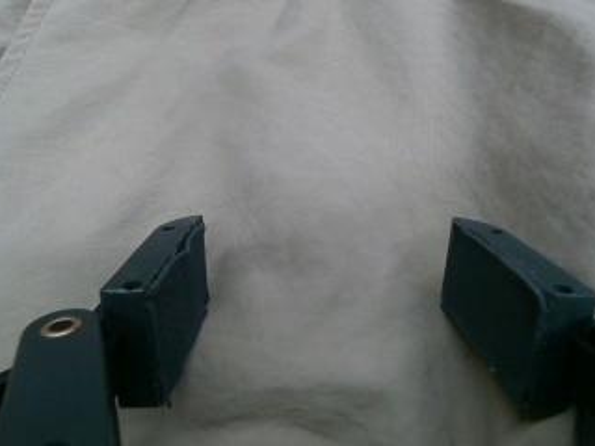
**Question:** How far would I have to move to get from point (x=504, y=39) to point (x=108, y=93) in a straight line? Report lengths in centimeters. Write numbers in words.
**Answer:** fifteen centimetres

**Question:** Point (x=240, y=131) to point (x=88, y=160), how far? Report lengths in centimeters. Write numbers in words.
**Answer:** five centimetres

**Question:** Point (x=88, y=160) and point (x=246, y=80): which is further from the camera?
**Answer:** point (x=246, y=80)

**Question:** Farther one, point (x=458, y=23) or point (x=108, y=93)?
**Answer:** point (x=458, y=23)

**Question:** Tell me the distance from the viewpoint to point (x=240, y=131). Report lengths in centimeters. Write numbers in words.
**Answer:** thirteen centimetres

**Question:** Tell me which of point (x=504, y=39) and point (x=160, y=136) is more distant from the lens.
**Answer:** point (x=504, y=39)

